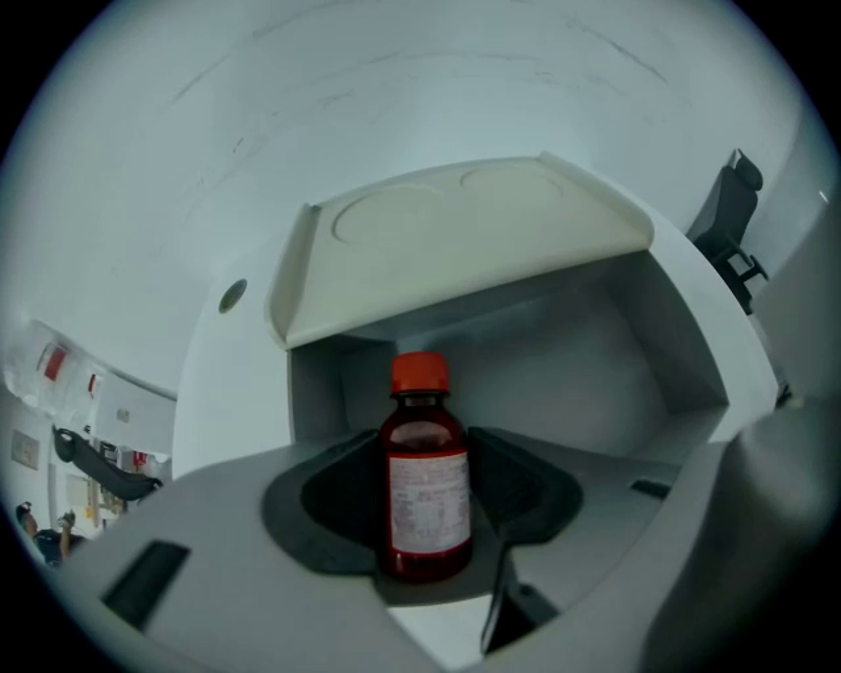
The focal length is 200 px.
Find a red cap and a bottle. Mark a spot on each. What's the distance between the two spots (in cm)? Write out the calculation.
Red cap: pixel (422, 370), depth ≈ 9.5 cm
Bottle: pixel (422, 438), depth ≈ 8.2 cm
Offset across the image ≈ 2.9 cm
Depth offset = 9.5 − 8.2 = 1.3 cm
Total distance = √(offset across the image² + depth offset²) = √(2.9² + 1.3²) = 3.2 cm
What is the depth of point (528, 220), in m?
0.088
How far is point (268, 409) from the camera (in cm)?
13.3
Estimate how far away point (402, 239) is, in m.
0.096
